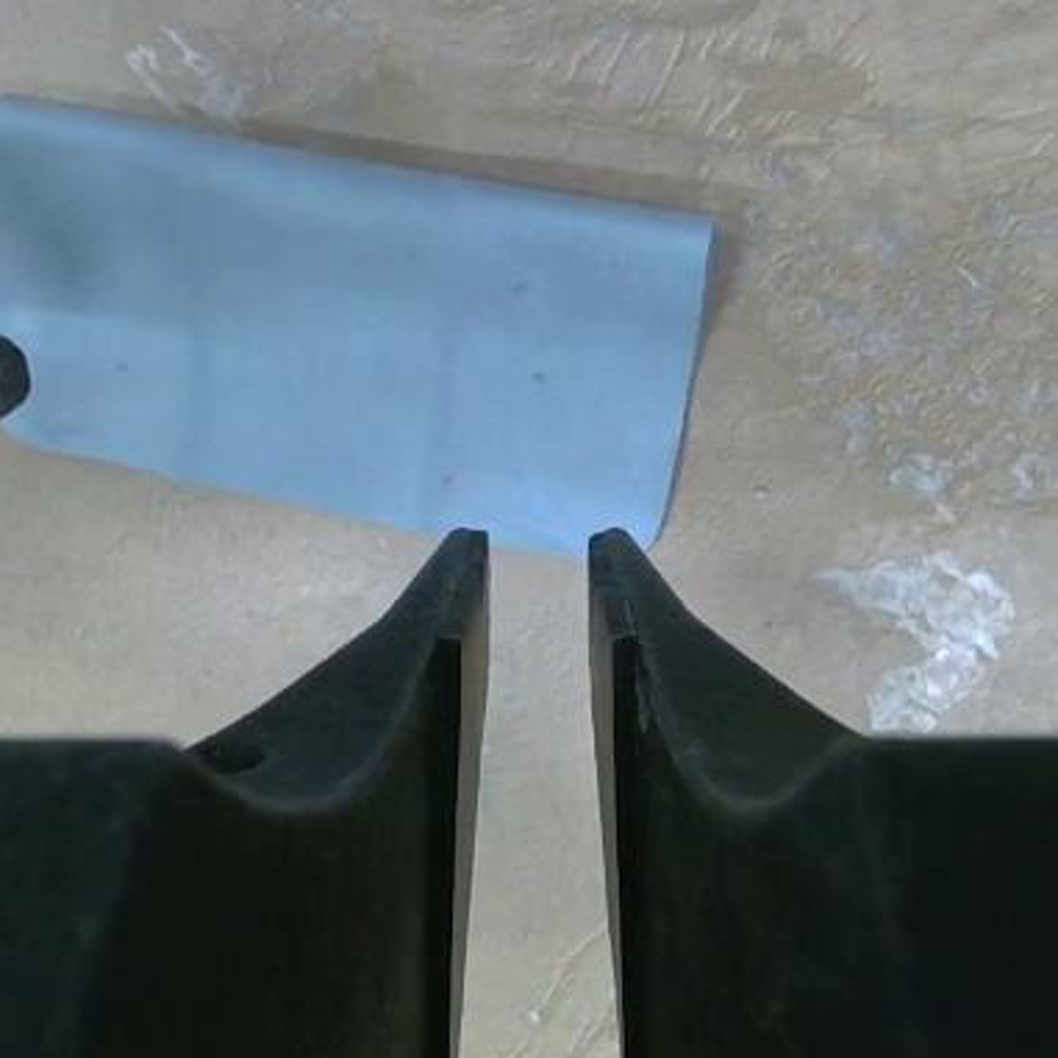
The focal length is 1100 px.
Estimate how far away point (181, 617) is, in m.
0.221
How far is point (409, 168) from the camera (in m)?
0.188
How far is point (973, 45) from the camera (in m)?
0.168
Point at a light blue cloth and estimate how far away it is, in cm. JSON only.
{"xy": [401, 345], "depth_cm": 19.6}
